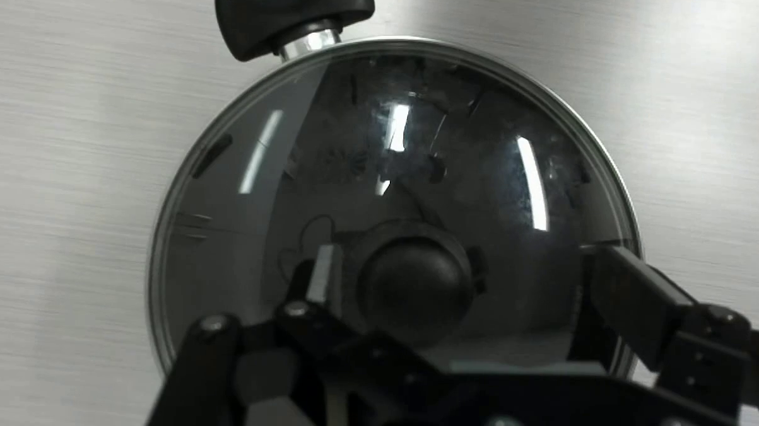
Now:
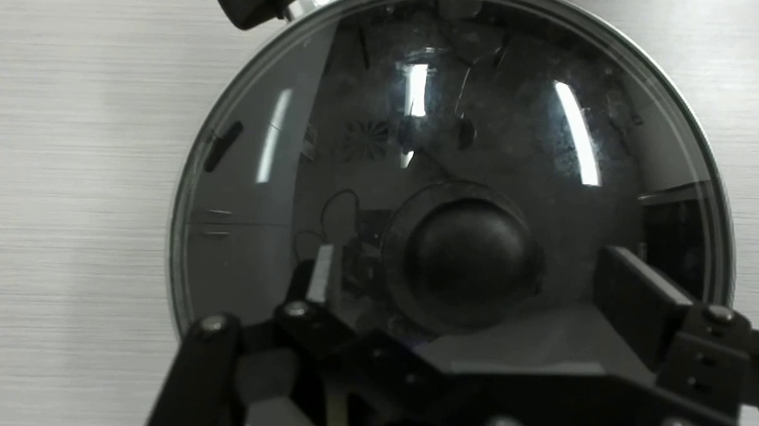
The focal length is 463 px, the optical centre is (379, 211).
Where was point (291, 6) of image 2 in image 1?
[286, 47]
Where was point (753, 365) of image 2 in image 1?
on the gripper
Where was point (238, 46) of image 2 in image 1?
[236, 67]
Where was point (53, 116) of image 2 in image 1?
[53, 111]
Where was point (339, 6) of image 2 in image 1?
[329, 53]
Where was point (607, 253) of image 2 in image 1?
on the gripper
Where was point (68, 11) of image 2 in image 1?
[79, 14]
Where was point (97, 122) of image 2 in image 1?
[94, 121]
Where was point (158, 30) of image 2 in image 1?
[163, 43]
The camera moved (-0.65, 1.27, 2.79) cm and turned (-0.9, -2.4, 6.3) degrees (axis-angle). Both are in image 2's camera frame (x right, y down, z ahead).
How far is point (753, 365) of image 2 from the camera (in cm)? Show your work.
Match in image 1: it moves with the camera, so can't triangulate
Estimated depth ≈ 11.2 cm
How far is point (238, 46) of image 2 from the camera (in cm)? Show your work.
Match in image 1: (236, 67)
Lens distortion: small
Corrected for the turn = (236, 67) rotated by (0.9, 2.4, -6.3) degrees = (241, 76)
Shift in y = 76 − 46 = 30 px
Pixels from centre = 76 − 211 = -135 px
Depth = (focal length × move down − pixels from centre × move ahead) / shift = (463 × 1.27 − (-135) × 2.79) / 30 = (588.01 − (-376.65)) / 30 = 964.66 / 30 = 32.2 cm
